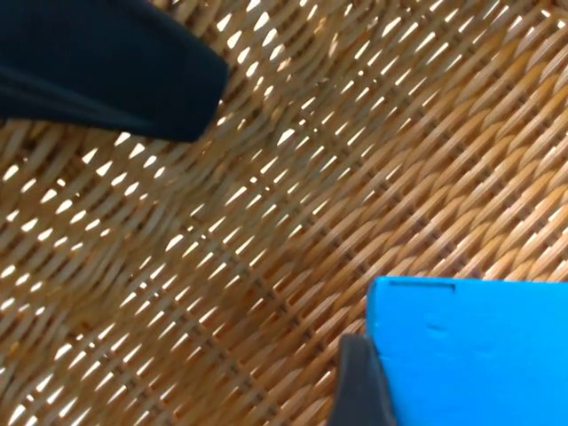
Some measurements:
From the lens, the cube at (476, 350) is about 0.11 m away.
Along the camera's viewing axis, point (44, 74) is 0.11 m out.
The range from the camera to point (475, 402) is 0.10 m.
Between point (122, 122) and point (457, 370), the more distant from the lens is point (122, 122).
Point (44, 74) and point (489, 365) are 0.11 m apart.
